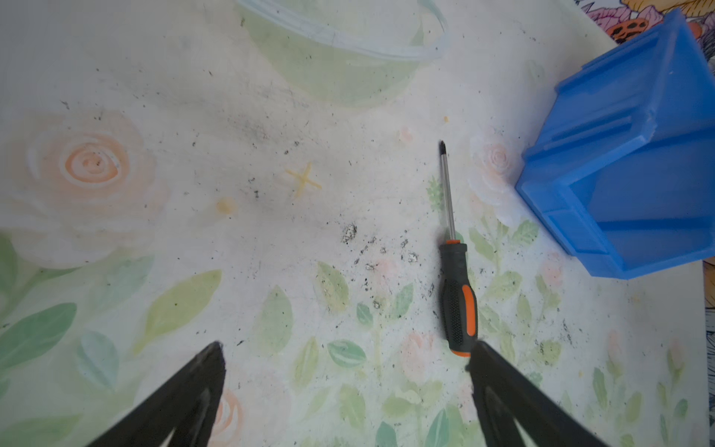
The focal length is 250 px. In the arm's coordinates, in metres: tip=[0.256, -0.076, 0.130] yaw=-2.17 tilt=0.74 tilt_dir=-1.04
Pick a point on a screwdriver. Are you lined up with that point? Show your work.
Screwdriver: at (458, 301)
Going straight down, the gripper lands at: (294, 311)
Offset right in the picture ≈ 0.144 m
Offset up in the picture ≈ 0.002 m
Picture right, in the arm's axes = (cos(yaw), sin(yaw)) = (cos(-2.17), sin(-2.17)) = (-0.564, -0.826)
Picture up, in the arm's axes = (-sin(yaw), cos(yaw)) = (0.826, -0.564)
Move = offset right · picture right + offset up · picture up = 0.144 · (-0.564, -0.826) + 0.002 · (0.826, -0.564) = (-0.080, -0.120) m
Goal = tip + move = (0.256, -0.076) + (-0.080, -0.120) = (0.176, -0.196) m
Distance to move = √((-0.080)² + (-0.120)²) = 0.144 m
Lined up (within 0.02 m)? 0.144 ≥ 0.02, so no
